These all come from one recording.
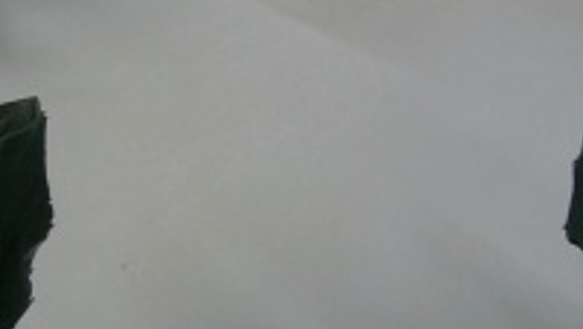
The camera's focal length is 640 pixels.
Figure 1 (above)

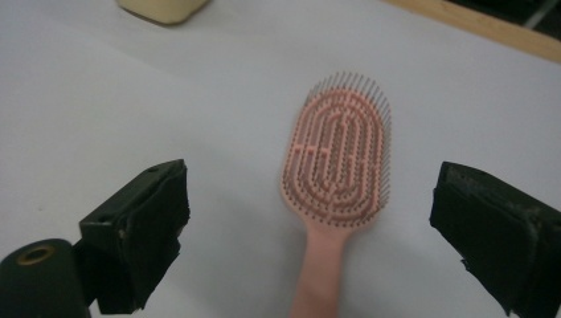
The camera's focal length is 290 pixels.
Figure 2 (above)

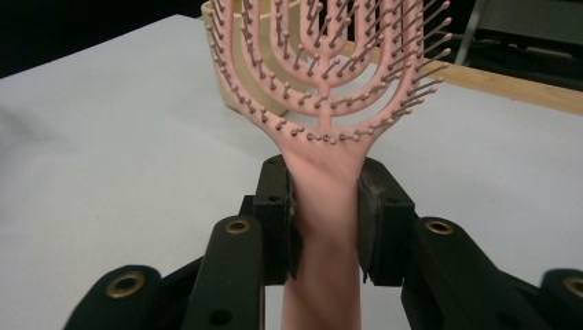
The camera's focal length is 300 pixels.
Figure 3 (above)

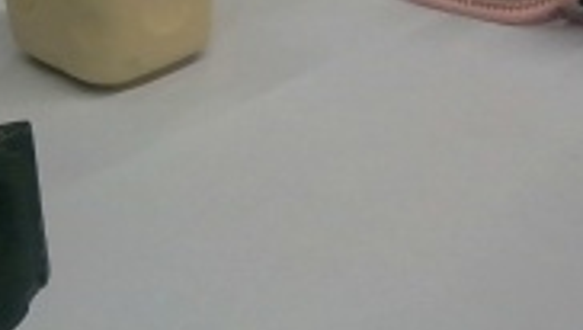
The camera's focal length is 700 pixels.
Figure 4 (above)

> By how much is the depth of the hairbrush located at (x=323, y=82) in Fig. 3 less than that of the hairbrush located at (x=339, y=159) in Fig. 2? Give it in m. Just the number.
0.129
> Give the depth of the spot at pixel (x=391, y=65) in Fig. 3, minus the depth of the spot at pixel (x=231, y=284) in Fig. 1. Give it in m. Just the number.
-0.129
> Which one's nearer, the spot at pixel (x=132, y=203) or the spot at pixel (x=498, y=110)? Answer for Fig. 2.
spot at pixel (x=132, y=203)
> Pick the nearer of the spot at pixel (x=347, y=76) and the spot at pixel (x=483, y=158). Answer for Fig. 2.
spot at pixel (x=483, y=158)
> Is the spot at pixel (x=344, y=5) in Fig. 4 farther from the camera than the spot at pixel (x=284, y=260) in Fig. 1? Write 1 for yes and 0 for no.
1
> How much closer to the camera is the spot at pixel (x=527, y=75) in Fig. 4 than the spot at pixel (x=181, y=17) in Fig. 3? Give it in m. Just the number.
0.209
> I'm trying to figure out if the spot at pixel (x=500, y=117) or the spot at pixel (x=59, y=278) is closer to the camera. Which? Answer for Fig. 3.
spot at pixel (x=59, y=278)
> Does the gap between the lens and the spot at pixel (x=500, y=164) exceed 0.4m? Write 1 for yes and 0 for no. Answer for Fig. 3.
0
